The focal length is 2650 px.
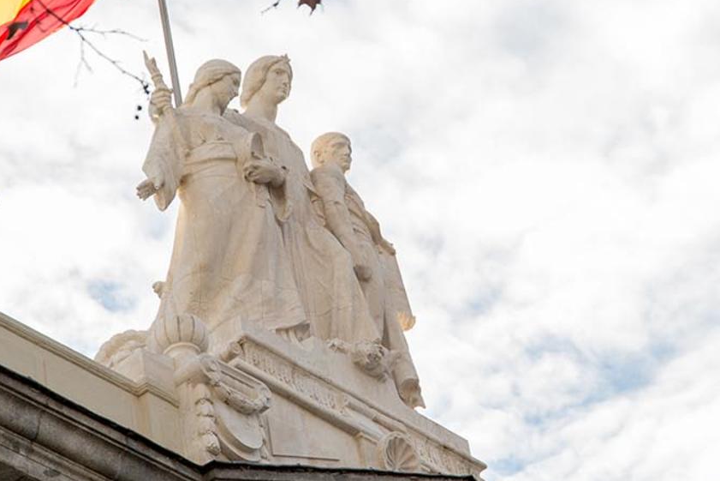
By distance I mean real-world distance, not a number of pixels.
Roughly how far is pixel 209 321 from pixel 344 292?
4.41ft

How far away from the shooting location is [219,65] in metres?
22.6

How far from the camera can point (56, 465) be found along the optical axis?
57.0ft

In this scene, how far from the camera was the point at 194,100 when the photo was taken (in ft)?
73.8

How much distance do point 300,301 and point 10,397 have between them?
455 centimetres

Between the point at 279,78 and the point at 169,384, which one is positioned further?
the point at 279,78

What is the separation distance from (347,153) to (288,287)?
2.57m

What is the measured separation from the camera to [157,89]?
22.7m

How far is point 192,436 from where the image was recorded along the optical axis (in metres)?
18.9

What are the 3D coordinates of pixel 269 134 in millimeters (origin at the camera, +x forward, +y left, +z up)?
(22624, 773, 904)

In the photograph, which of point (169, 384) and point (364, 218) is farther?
point (364, 218)

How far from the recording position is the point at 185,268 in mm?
21268

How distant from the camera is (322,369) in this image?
2080cm

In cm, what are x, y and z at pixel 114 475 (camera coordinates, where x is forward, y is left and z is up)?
(1764, 163, -155)

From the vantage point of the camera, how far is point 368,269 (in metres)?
22.5

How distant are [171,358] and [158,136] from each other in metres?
2.97

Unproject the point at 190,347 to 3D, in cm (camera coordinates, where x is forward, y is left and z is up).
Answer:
(1966, 125, -79)

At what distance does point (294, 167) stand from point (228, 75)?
0.96 metres

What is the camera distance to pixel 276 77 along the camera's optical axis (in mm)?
23244

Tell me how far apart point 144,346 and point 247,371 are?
0.81 metres

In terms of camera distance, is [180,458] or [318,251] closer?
[180,458]
